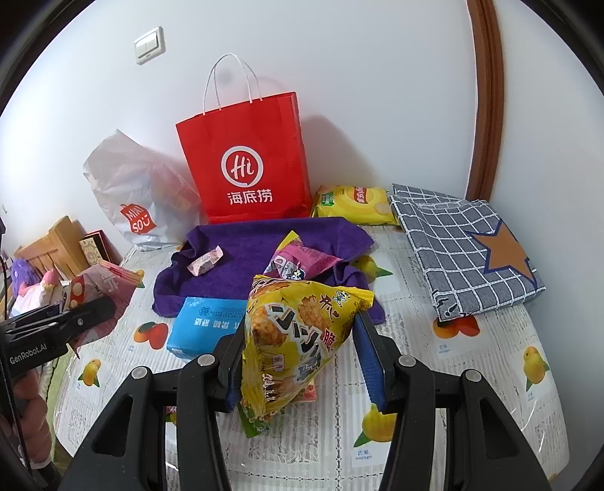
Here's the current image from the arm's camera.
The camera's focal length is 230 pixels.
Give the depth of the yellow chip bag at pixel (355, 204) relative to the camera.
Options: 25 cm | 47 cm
47 cm
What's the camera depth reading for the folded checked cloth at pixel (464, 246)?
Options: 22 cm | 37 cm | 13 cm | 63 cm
37 cm
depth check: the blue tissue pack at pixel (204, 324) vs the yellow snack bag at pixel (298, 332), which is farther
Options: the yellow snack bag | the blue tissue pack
the blue tissue pack
